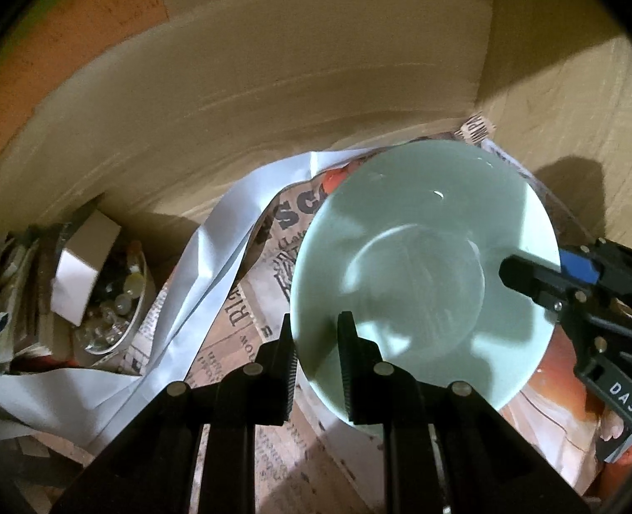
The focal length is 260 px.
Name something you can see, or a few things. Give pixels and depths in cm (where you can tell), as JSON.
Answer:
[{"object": "white box", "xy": [84, 260]}, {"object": "pale green bowl", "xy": [424, 277], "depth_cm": 13.1}]

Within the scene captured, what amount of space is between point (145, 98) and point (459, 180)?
7.67 inches

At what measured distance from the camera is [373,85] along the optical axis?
0.589ft

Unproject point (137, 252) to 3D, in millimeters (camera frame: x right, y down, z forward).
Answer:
(-135, -3, 158)

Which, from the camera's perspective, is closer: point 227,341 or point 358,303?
point 358,303

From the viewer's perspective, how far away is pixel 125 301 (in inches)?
5.51

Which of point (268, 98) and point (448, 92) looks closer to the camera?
point (268, 98)

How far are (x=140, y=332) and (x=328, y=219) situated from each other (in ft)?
0.502

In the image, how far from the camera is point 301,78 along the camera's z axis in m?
0.156

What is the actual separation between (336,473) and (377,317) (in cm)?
9.8

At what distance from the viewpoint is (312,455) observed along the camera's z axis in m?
0.116

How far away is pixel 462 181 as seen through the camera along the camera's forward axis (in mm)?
105

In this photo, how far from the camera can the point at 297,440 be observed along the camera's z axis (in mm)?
122

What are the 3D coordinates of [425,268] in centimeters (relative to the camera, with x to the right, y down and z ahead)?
(6.1, 0.6, 13.2)

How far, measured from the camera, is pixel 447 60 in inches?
6.81

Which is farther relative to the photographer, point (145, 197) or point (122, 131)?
point (145, 197)

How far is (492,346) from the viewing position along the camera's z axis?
4.47 inches

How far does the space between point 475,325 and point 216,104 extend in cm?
22.2
